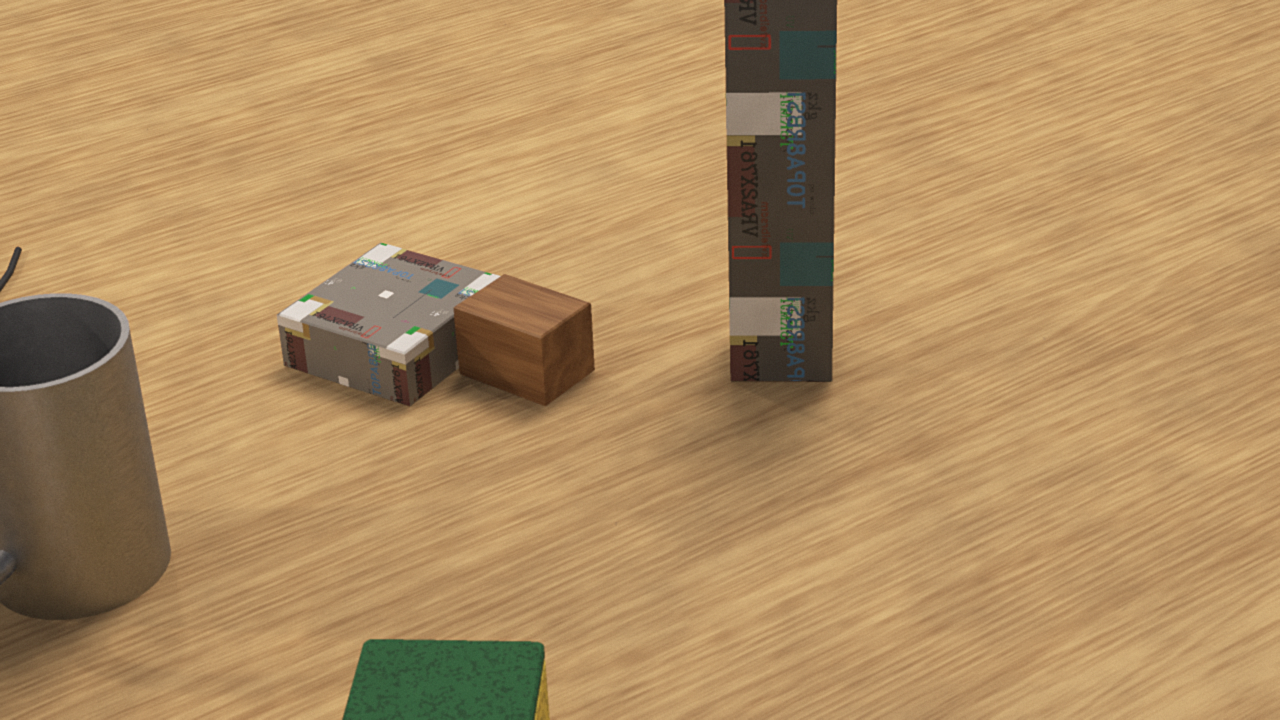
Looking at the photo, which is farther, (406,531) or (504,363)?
(504,363)

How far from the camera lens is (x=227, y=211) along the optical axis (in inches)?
45.67

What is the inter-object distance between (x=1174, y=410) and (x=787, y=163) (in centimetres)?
20.8

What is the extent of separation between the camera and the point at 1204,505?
89.9cm

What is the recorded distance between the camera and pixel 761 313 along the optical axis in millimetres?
974

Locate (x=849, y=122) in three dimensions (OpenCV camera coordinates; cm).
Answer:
(12.0, -13.6, 122.6)

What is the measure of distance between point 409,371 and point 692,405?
130 mm

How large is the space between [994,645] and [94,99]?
70.9 cm

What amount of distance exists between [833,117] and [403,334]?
22.2 centimetres

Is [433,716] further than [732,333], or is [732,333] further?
[732,333]

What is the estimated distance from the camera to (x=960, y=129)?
1.214 metres

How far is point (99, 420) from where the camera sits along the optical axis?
0.825 m

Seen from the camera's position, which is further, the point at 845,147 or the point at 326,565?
the point at 845,147

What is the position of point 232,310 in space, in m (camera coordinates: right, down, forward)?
(-0.203, -0.025, 1.068)

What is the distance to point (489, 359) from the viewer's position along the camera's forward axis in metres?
0.990

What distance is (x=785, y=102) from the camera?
0.918m

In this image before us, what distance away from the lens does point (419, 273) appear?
3.388 feet

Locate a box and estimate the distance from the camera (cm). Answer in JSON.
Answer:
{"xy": [381, 323], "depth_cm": 99.3}
